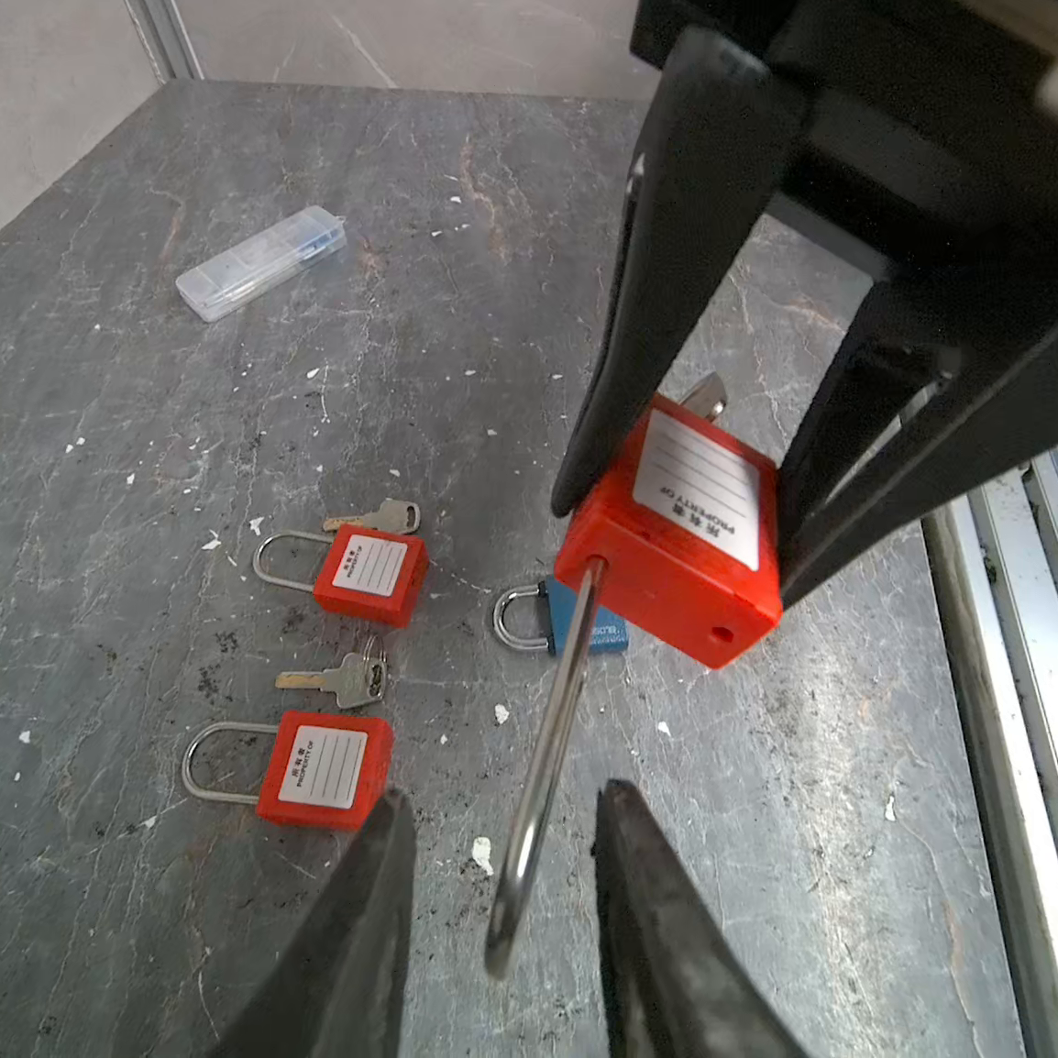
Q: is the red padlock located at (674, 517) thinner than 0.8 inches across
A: no
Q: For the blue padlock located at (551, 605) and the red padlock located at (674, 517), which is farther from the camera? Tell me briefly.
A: The blue padlock, it's more distant.
